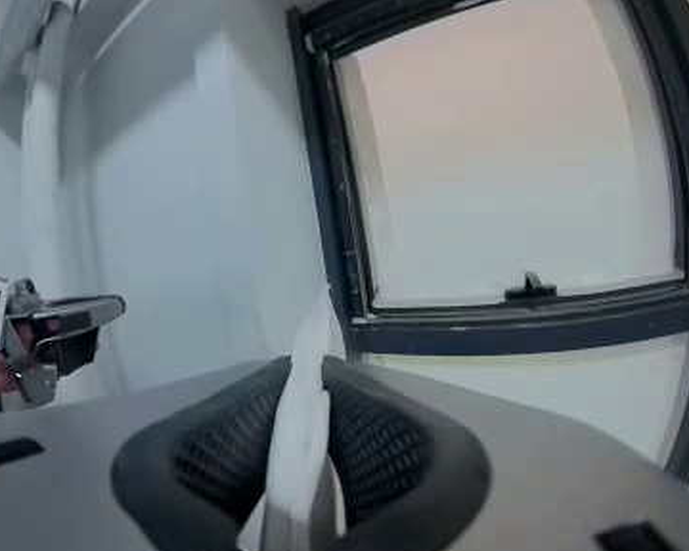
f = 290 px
Which would the camera see as farther away: the point at (100,307) or the point at (159,219)?
Answer: The point at (159,219)
What distance is the point at (278,169) from the camera at?
Answer: About 54 centimetres
Which is further into the scene, the point at (167,324) or the point at (393,31)?
Answer: The point at (167,324)
what depth is the point at (148,56) at
Answer: About 49 centimetres
Is the point at (190,316) less than 30 centimetres from the camera?
Answer: No
Estimate, in the real 3D scene, the distance from the point at (100,307) to the point at (278,169).
Answer: About 40 centimetres
